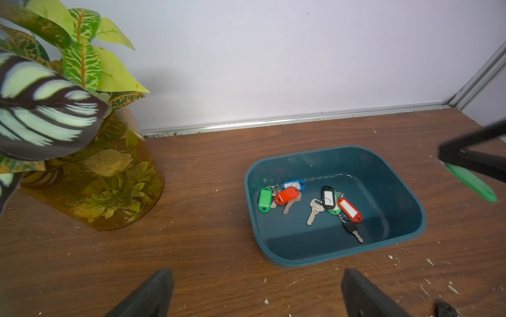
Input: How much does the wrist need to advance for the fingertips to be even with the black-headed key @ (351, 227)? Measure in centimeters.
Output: 16.3 centimeters from the fingertips.
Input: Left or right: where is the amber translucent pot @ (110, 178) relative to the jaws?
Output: Going by the photo, left.
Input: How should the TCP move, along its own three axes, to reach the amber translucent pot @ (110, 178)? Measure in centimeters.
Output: Go 19.6 centimeters left, 3.0 centimeters down and 15.0 centimeters forward.
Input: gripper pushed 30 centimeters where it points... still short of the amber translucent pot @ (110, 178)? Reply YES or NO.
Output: NO
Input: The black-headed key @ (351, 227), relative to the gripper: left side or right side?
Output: Right, I think.
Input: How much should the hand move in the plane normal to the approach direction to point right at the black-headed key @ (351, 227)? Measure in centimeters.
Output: The sideways and vertical offset from the gripper's axis to the black-headed key @ (351, 227) is 16.4 centimeters right and 12.6 centimeters down.
